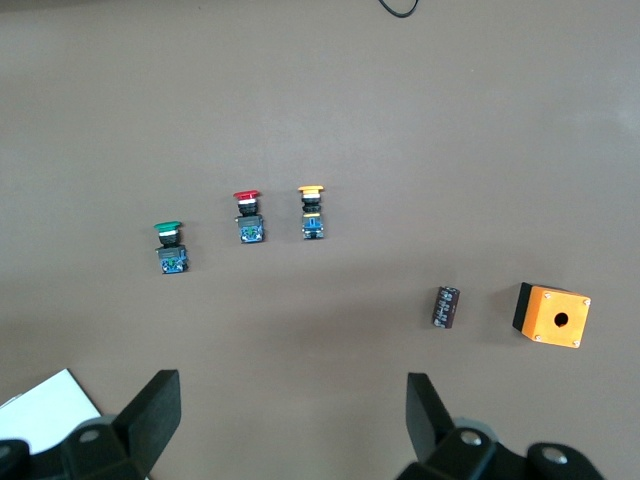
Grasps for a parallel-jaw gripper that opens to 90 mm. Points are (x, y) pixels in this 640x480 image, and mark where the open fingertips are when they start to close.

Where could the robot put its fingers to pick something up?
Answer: [[233, 219], [268, 214]]

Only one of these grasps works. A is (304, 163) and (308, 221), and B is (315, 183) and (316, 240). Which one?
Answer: B

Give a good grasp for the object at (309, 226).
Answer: [[297, 212], [327, 211]]

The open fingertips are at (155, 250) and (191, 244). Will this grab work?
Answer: Yes

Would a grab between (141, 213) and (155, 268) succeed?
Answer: No

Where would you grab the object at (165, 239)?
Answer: [[165, 220], [183, 274]]

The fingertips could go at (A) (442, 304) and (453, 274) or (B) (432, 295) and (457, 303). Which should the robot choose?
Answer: B

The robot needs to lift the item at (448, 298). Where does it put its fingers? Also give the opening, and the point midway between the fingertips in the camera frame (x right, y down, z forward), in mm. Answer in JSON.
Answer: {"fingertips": [[419, 314], [464, 304]], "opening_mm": 74, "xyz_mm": [192, 109, 622]}

